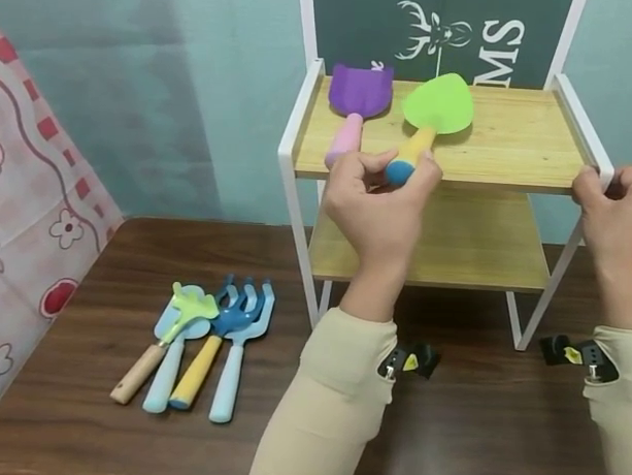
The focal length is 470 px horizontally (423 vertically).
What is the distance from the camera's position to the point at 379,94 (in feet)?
1.659

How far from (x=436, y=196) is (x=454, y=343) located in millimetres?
229

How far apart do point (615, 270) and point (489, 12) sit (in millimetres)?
367

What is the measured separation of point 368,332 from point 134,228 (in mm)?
620

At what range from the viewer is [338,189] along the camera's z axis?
1.153ft

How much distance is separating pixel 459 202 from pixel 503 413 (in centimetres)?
30.5

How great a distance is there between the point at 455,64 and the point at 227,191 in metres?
0.430

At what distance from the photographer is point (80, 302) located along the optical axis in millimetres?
752

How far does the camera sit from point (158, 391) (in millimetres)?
616

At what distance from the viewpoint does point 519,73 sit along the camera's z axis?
22.50 inches

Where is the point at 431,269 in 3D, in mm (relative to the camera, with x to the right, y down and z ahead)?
(138, 42, 555)

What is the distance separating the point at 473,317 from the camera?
67.9cm

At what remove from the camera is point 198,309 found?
2.296ft

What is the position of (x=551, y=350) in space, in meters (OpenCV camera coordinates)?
(0.214, 0.114, 0.409)

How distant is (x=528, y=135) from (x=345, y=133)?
0.636 feet

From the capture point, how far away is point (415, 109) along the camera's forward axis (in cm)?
45.6

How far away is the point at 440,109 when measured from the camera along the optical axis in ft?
1.488

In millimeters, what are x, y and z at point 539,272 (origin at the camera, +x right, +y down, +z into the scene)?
(270, 48, 543)
